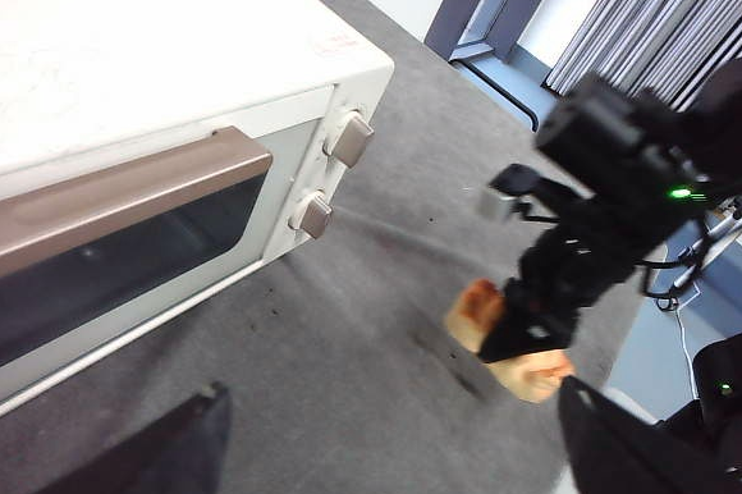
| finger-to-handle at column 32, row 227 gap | 0.15 m |
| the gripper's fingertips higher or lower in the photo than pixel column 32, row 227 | lower |
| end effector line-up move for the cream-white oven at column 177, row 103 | 0.10 m left / 0.04 m up |
